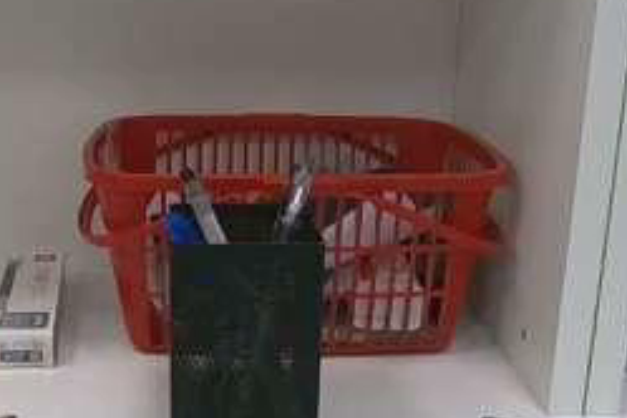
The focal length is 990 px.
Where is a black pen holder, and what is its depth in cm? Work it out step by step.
Position in the image: (245, 298)
Opposite edges: (172, 332), (321, 332)
Apparent size = 321 - 172 = 149 px
Physical size ~ 6.9 cm
Distance from the camera = focal length * physical size / apparent size = 990 * 6.9 / 149 = 45.8 cm
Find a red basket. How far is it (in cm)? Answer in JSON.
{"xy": [401, 185], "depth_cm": 54.5}
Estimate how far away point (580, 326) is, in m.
0.51
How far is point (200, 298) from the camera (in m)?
0.45
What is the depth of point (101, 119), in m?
0.72
